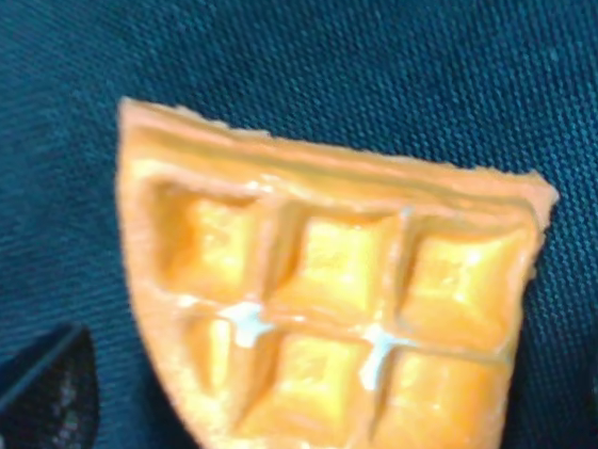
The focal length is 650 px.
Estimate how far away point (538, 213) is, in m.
0.120
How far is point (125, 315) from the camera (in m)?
0.145
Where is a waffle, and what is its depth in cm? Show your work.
Position in the image: (325, 292)
Opposite edges: (126, 269), (517, 341)
Apparent size = sqrt((517 - 126)**2 + (341 - 269)**2) = 398 px
Physical size ~ 6.9 cm
Depth = focal length * physical size / apparent size = 650 * 6.9 / 398 = 11.3 cm
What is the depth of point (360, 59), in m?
0.137
